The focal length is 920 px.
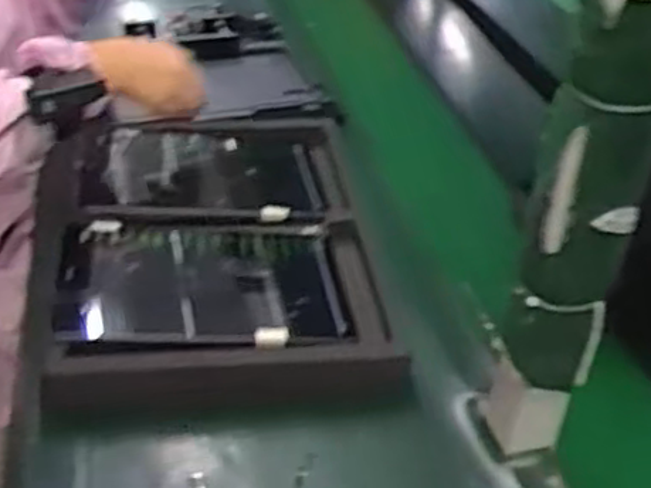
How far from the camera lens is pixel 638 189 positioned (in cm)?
55.5

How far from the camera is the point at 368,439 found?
27.61 inches

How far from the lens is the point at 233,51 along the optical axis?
1.26 metres

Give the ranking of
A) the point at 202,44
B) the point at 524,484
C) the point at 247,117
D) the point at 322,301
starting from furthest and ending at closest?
the point at 202,44 > the point at 247,117 > the point at 322,301 > the point at 524,484

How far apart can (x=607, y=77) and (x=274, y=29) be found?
2.834ft

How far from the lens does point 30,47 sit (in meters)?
0.84

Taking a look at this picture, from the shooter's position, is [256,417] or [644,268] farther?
[644,268]

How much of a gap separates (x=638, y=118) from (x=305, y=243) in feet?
1.37

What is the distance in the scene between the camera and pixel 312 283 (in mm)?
834

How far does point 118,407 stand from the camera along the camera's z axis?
0.70 meters

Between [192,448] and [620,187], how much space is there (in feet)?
1.19

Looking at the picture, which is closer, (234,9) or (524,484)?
(524,484)

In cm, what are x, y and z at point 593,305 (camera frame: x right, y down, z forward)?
(18.2, 4.2, 62.2)

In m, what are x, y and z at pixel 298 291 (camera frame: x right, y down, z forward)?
(-0.024, 0.043, 0.829)

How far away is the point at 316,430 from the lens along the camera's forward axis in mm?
704

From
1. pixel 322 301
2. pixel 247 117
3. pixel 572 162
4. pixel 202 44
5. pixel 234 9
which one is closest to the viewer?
pixel 572 162

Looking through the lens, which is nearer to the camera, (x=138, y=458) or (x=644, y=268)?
(x=138, y=458)

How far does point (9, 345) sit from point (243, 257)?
1.298ft

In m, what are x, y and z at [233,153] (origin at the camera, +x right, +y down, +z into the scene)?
(-0.103, -0.100, 1.026)

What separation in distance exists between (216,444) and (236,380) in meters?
0.05

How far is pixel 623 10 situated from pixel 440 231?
0.49m

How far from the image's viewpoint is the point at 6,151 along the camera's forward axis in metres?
0.79

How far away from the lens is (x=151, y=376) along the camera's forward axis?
2.317 feet
